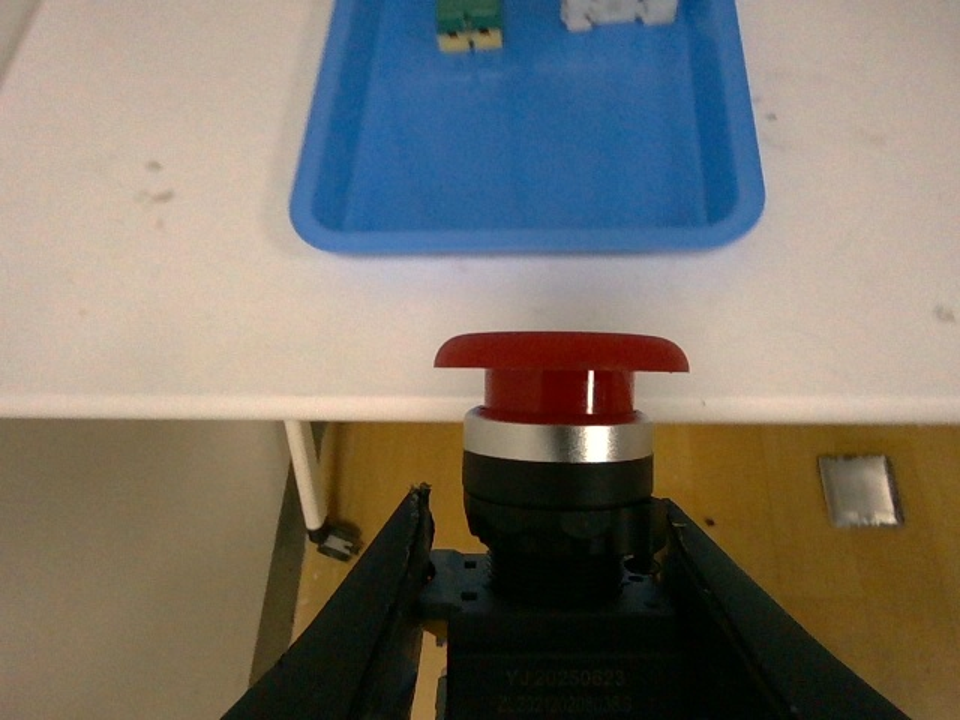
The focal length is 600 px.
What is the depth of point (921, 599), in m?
0.958
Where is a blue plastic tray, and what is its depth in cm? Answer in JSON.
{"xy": [605, 138], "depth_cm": 37.9}
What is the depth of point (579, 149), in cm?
37.8
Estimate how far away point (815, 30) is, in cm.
39.3
